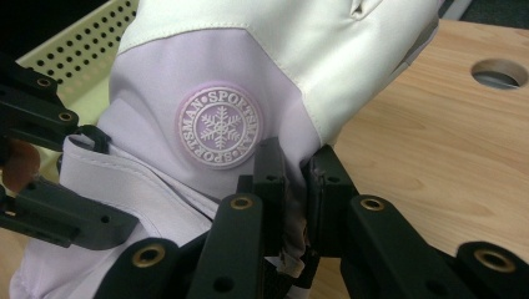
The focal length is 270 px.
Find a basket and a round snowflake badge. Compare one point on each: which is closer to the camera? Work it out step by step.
Basket: pixel (81, 56), depth ~ 38.8 cm
Round snowflake badge: pixel (220, 126), depth ~ 8.9 cm
Depths: 8.9 < 38.8
Closer to the camera: round snowflake badge
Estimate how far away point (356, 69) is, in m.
0.084
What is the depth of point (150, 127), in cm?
9.3
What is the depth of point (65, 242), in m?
0.103
